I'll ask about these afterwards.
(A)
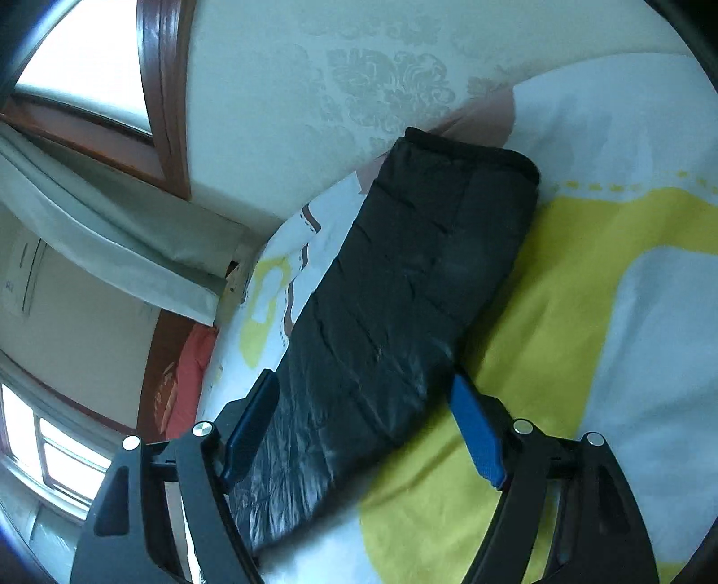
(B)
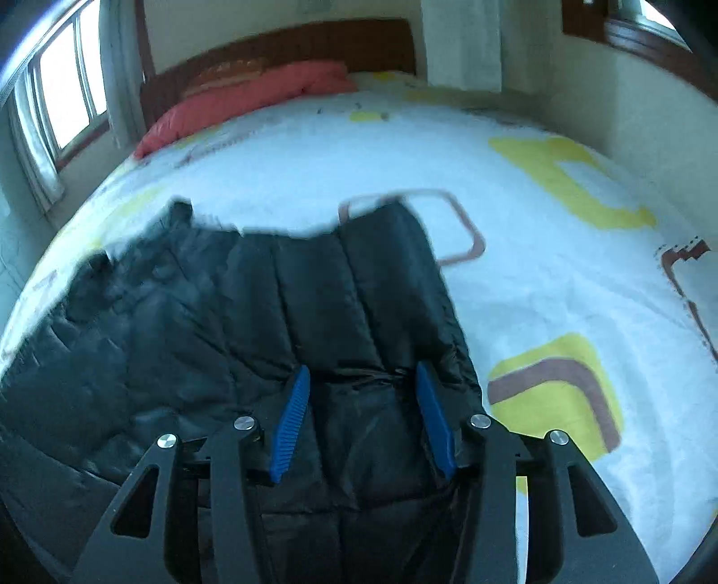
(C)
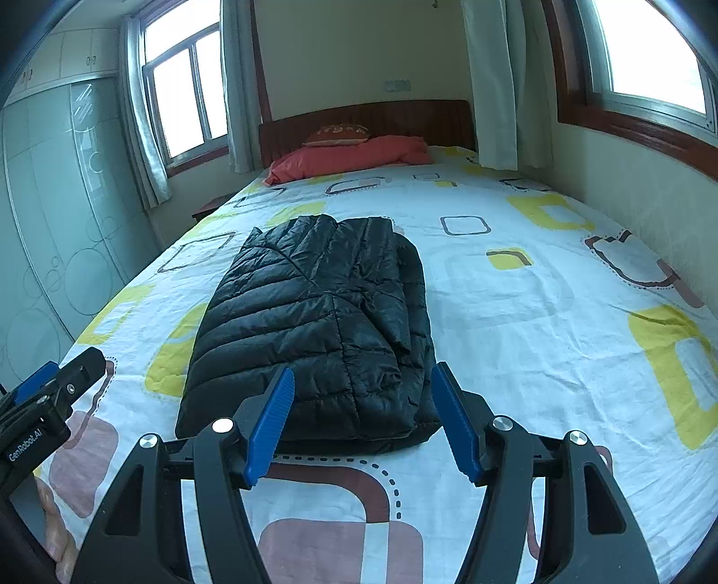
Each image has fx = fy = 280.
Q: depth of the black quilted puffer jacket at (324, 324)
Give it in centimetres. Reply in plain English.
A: Looking through the camera, the black quilted puffer jacket at (324, 324) is about 21.3 centimeters away.
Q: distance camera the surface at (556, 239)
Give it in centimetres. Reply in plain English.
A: The distance between the lens and the surface at (556, 239) is 49.3 centimeters.
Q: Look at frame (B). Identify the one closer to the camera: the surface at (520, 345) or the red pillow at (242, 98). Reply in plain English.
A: Between the surface at (520, 345) and the red pillow at (242, 98), the one closer to the camera is the surface at (520, 345).
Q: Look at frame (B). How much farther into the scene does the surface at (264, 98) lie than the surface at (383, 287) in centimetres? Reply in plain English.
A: Behind the surface at (383, 287), at a greater camera distance, sits the surface at (264, 98), by 59.3 centimeters.
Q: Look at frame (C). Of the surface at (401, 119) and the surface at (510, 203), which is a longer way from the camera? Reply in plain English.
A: Between the surface at (401, 119) and the surface at (510, 203), the one lying at greater depth is the surface at (401, 119).
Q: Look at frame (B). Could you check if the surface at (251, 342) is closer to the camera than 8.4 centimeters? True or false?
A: false
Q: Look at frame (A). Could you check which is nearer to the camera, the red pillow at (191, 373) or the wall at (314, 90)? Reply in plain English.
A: Of the two, the red pillow at (191, 373) and the wall at (314, 90), the one nearest the camera is the wall.
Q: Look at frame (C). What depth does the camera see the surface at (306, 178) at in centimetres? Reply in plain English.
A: The range from the camera to the surface at (306, 178) is 134.5 centimeters.
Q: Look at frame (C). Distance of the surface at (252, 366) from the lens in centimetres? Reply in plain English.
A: The surface at (252, 366) lies at roughly 20.6 centimeters from the camera.
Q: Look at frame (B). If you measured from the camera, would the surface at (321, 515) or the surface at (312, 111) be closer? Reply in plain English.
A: Depth-wise, of the surface at (321, 515) and the surface at (312, 111), the nearer is the surface at (321, 515).
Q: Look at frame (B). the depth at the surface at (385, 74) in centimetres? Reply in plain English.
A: The z-distance from the camera to the surface at (385, 74) is 95.1 centimeters.
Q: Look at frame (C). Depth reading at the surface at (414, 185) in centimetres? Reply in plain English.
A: The distance from the camera to the surface at (414, 185) comes out to 93.5 centimeters.
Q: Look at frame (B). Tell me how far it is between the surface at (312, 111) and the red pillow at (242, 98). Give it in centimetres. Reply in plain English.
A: The surface at (312, 111) and the red pillow at (242, 98) are 40.0 centimeters apart.
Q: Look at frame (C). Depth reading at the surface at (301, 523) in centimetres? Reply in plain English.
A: The camera sees the surface at (301, 523) at a depth of 16.2 centimeters.
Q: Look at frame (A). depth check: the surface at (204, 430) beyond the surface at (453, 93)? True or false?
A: false
